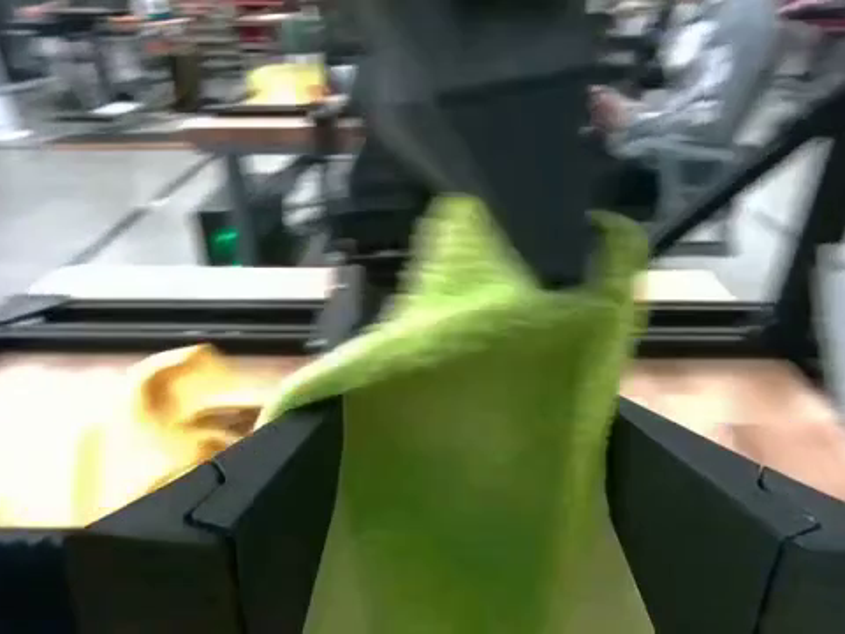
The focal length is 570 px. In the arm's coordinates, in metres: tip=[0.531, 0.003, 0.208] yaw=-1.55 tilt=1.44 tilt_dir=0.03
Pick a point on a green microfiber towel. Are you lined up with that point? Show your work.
Green microfiber towel: at (470, 545)
Going straight down, the gripper lands at: (479, 421)
Offset right in the image ≈ -0.002 m
Offset up in the image ≈ -0.011 m
Image right, in the arm's axes = (cos(yaw), sin(yaw)) = (cos(-1.55), sin(-1.55)) = (0.021, -1.000)
Image up, in the arm's axes = (-sin(yaw), cos(yaw)) = (1.000, 0.021)
Move = offset right × image right + offset up × image up = -0.002 × (0.021, -1.000) + (-0.011) × (1.000, 0.021) = (-0.011, 0.002) m
Goal = tip + move = (0.531, 0.003) + (-0.011, 0.002) = (0.520, 0.005) m
Length of the move = √((-0.011)² + 0.002²) = 0.011 m
Lined up (within 0.02 m)? 0.011 < 0.02, so yes
